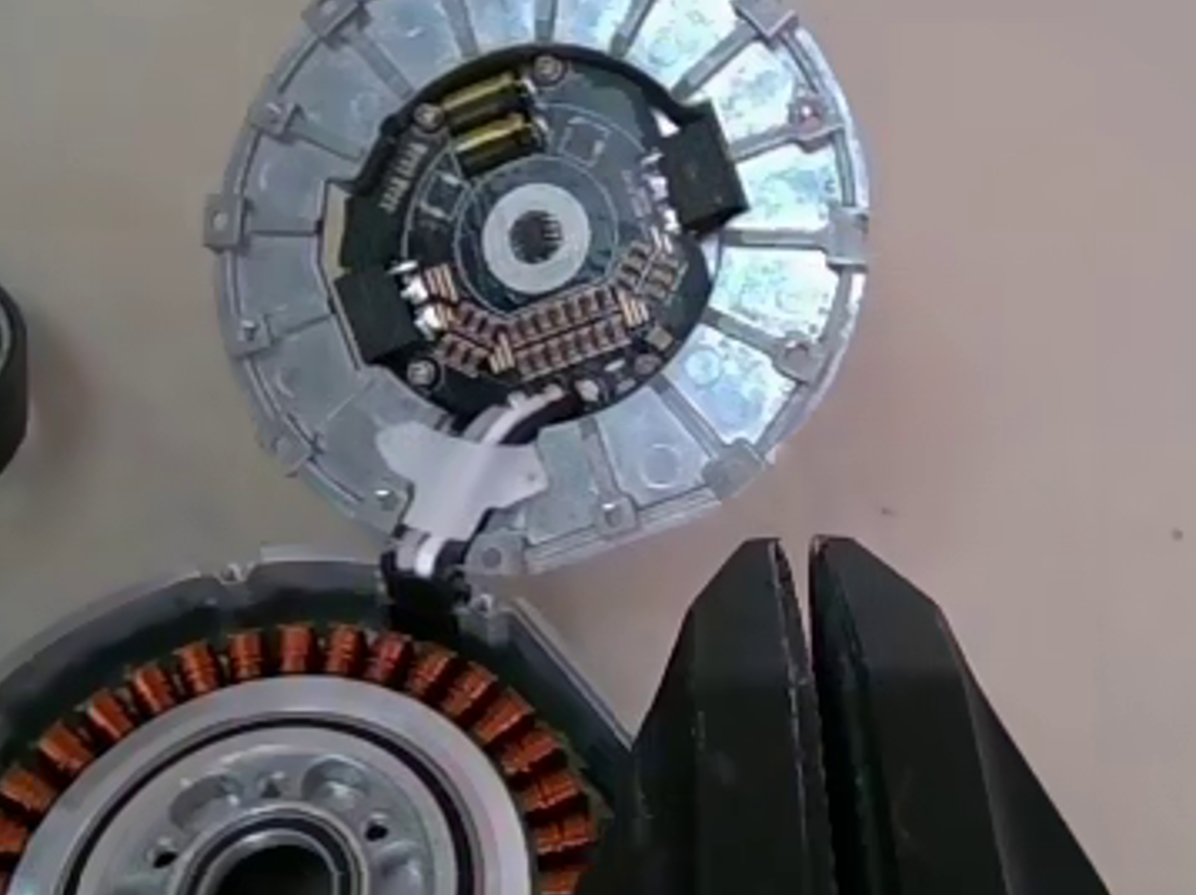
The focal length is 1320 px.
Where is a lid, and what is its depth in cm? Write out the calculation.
Pixel: (539, 222)
Edge pixels: (233, 353), (855, 127)
Span in pixels = sqrt((855 - 233)**2 + (353 - 127)**2) = 662 px
Actual span ~ 8.7 cm
Distance = focal length * actual span / span in pixels = 1320 * 8.7 / 662 = 17.3 cm
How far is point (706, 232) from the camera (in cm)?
17.7
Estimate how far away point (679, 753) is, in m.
0.073
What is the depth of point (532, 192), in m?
0.180
